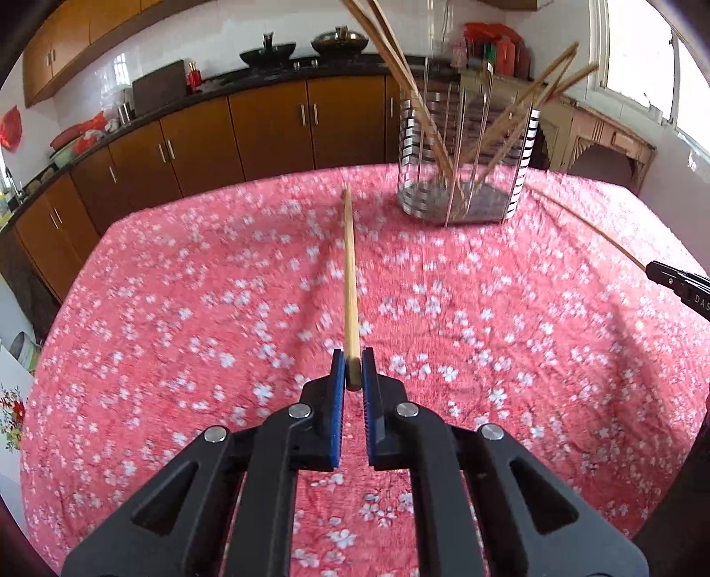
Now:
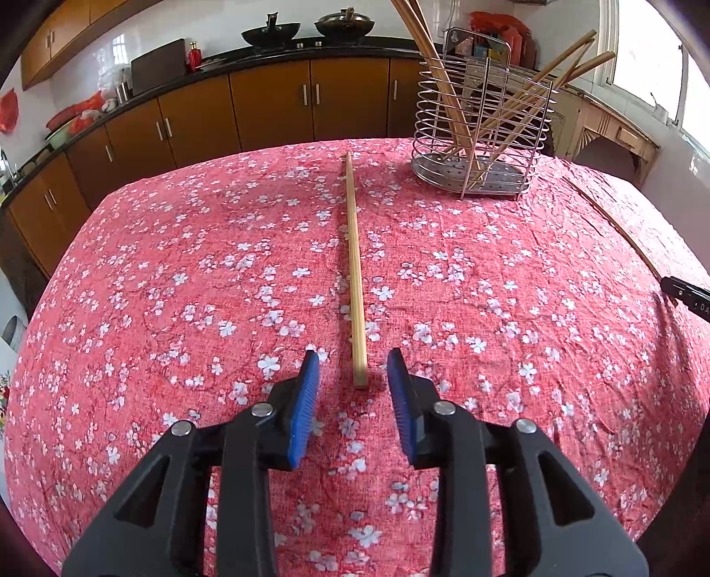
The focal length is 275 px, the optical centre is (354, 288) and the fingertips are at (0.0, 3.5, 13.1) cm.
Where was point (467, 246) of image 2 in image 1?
[447, 277]
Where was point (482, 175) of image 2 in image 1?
[465, 203]
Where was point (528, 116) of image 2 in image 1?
[509, 141]
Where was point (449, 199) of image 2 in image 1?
[433, 230]
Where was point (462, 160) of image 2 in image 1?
[447, 189]
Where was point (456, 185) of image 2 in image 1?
[440, 215]
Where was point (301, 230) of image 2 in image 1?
[292, 267]
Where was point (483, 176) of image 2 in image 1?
[466, 205]
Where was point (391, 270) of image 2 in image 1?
[371, 306]
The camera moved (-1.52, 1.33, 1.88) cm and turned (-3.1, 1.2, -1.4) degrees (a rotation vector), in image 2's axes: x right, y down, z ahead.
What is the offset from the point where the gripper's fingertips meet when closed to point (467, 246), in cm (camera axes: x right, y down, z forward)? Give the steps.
Match in image 1: (447, 277)
Lens distortion: too large to triangulate
Estimated depth ≈ 19.0 cm
Right of the camera ≈ 8.4 cm
Down from the camera ≈ -3.2 cm
From the fingertips = (right, down, depth) − fingertips = (8.4, -3.2, 19.0) − (0.0, 3.5, 13.1) = (8.4, -6.7, 5.9) cm
Between the fingers? no
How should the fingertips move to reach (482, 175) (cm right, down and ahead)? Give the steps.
Match in image 1: (465, 203)
Lens distortion: too large to triangulate
Estimated depth ≈ 22.9 cm
Right of the camera ≈ 12.4 cm
Down from the camera ≈ -11.0 cm
From the fingertips = (right, down, depth) − fingertips = (12.4, -11.0, 22.9) − (0.0, 3.5, 13.1) = (12.4, -14.5, 9.8) cm
Between the fingers? no
